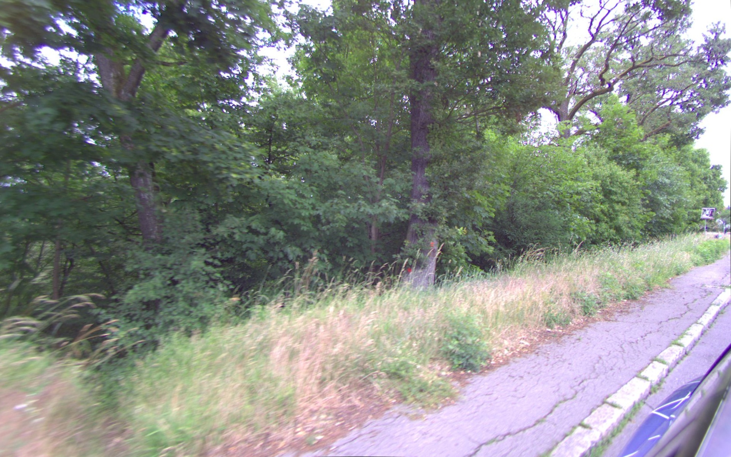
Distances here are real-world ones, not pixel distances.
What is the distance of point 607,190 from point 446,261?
9.70 m

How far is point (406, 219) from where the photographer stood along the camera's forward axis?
29.7ft

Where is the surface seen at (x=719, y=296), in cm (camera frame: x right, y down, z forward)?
(714, 139, 752)

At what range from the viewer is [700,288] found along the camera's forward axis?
8788mm

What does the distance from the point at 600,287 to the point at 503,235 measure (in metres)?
8.57

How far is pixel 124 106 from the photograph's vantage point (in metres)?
4.16

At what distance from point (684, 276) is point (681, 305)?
3.68m

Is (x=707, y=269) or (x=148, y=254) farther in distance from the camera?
(x=707, y=269)

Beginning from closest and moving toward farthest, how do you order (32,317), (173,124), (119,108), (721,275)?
(119,108) < (173,124) < (721,275) < (32,317)

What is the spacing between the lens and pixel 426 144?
8.96 m

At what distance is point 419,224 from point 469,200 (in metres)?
2.13

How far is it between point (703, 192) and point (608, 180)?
20.7m

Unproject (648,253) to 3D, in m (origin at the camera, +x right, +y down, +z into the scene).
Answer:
(8.09, 0.80, 10.61)

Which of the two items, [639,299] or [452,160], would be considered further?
[452,160]

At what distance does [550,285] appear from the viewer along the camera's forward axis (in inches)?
246

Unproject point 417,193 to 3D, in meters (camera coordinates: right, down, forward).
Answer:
(1.36, -0.71, 9.11)

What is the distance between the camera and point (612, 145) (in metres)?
18.9

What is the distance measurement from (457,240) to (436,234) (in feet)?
4.73

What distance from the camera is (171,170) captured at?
575 cm

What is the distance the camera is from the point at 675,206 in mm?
23196

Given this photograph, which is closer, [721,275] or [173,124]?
[173,124]

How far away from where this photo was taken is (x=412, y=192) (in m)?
9.26

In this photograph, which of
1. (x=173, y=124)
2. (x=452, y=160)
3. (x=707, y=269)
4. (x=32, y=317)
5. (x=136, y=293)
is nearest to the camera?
(x=173, y=124)
